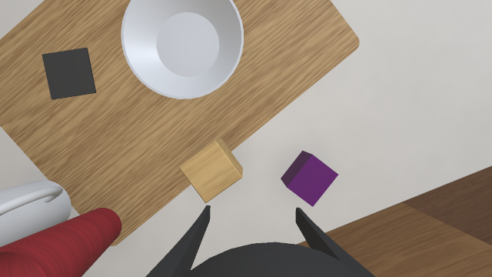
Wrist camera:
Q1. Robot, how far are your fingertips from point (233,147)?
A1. 10.8cm

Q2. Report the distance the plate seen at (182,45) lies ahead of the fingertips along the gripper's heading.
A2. 7.9cm

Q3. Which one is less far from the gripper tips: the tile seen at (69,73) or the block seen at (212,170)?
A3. the block

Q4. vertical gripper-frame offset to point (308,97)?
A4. up by 12.4cm

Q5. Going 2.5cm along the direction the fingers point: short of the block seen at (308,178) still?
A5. yes

